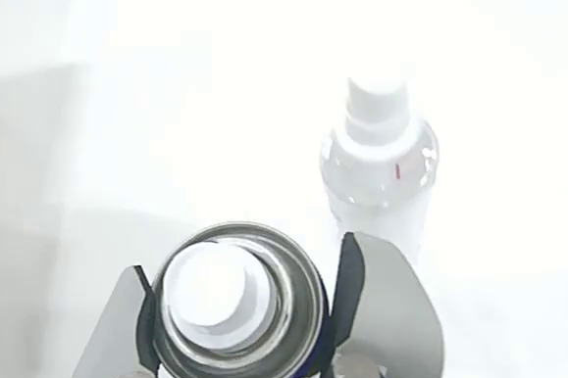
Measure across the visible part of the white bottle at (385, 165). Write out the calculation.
True size ≈ 3.7 cm
Endpoints: (322, 150), (434, 177)
Size in the image = √((434 − 322)² + (177 − 150)²) = 115 px
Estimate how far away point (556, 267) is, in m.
0.22
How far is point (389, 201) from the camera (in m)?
0.15
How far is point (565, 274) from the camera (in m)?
0.22
